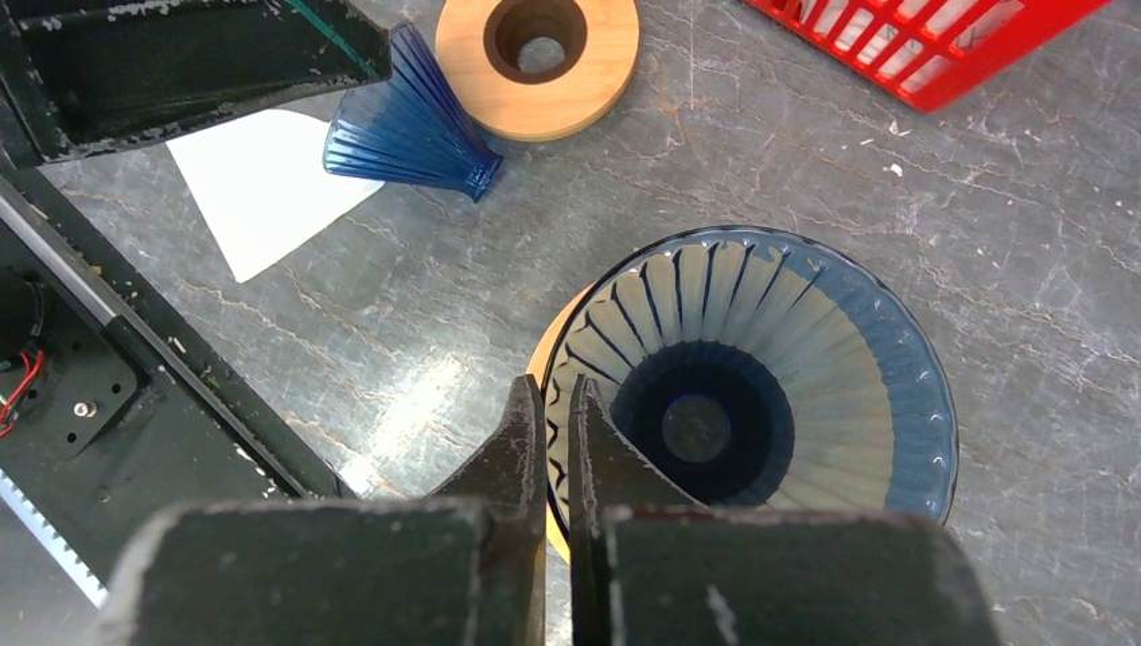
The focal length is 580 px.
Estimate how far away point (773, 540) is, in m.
0.033
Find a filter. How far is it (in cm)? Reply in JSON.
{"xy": [754, 353], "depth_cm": 17.3}
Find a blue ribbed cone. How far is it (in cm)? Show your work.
Location: (405, 140)
Edges: (407, 182), (432, 54)
Apparent size = sqrt((432 - 407)^2 + (182 - 54)^2) = 130 px
Actual size ≈ 6.9 cm
Distance = focal length * actual size / apparent size = 580 * 6.9 / 130 = 30.8 cm
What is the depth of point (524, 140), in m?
0.337
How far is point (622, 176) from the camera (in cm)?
34.8
